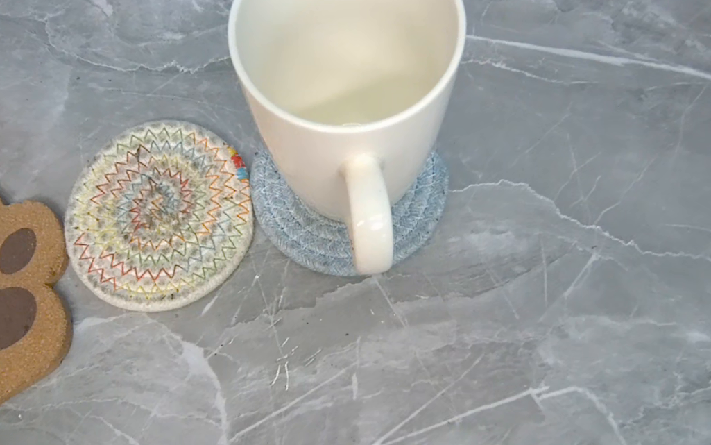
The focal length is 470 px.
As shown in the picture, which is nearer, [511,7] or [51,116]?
[51,116]

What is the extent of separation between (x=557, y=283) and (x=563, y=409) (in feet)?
0.194

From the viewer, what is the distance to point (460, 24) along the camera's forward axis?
0.167 m

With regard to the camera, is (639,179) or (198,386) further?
(639,179)

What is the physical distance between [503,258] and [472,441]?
0.089 m

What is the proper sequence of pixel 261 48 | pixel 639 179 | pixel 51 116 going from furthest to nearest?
pixel 51 116 > pixel 639 179 > pixel 261 48

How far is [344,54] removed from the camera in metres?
0.220

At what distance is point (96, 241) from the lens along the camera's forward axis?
0.815 ft

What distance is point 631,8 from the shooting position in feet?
1.016

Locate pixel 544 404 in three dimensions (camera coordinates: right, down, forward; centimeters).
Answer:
(9.1, 8.3, 22.1)

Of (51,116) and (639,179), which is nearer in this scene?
(639,179)

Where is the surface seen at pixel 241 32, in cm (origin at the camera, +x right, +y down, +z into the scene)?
(-4.1, -6.2, 17.2)

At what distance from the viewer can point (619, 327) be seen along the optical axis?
0.769ft

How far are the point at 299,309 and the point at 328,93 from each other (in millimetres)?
101

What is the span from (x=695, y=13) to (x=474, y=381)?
259 mm

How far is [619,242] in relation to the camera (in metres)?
0.252

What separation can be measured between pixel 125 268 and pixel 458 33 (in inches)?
7.59

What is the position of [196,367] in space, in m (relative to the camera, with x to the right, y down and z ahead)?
(-0.081, 0.069, 0.229)

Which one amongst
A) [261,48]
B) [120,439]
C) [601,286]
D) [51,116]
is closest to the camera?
[261,48]

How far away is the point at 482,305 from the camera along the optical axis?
0.240m

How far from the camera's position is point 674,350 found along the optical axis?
0.754 feet

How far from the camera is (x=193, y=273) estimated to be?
24.1cm

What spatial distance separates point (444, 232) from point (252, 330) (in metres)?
0.113
